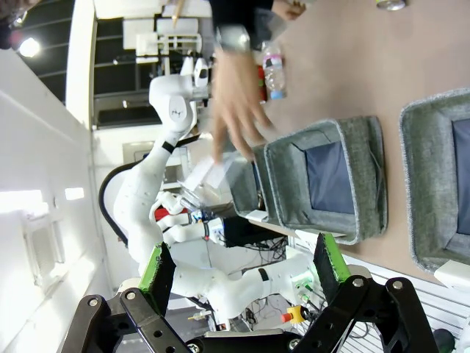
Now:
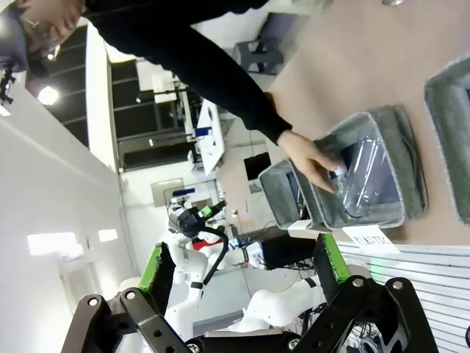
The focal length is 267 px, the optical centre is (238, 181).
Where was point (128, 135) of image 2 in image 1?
[105, 92]
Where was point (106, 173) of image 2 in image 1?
[78, 130]
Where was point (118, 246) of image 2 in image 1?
[84, 205]
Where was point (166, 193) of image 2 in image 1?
[136, 154]
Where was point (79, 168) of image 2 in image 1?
[52, 124]
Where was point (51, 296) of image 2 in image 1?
[13, 255]
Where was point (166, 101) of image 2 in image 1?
[147, 62]
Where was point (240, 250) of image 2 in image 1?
[202, 224]
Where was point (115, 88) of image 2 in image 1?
[99, 45]
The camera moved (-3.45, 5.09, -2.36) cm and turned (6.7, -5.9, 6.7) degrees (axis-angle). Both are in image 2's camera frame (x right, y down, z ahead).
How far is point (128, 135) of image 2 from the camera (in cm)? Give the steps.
Match in image 1: (105, 92)
Lens distortion: too large to triangulate
Estimated depth ≈ 482.7 cm
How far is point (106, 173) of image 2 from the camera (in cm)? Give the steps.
Match in image 1: (78, 130)
Lens distortion: too large to triangulate
Estimated depth ≈ 422.6 cm
